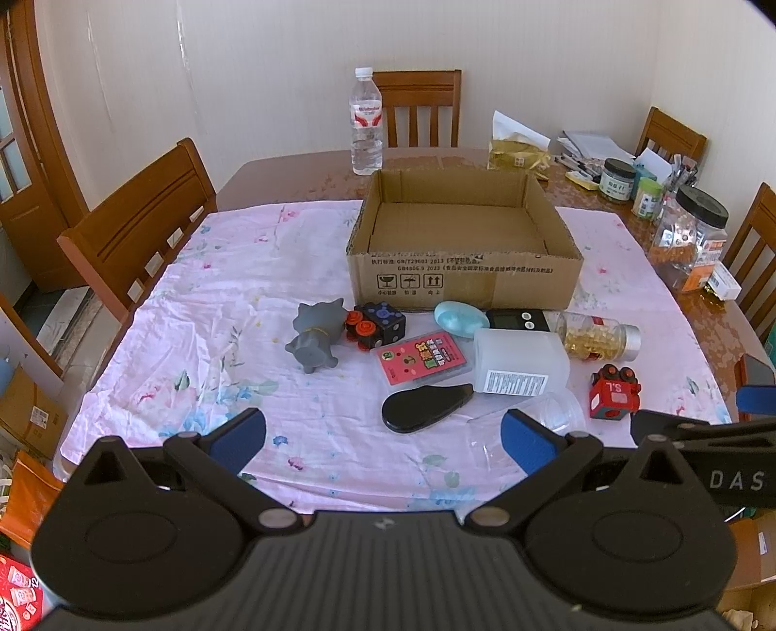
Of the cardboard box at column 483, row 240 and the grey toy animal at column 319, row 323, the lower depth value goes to the grey toy animal.
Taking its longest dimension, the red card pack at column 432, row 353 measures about 0.078 m.
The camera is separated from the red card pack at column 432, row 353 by 0.352 m.
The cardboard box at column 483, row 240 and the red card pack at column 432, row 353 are 0.216 m apart.
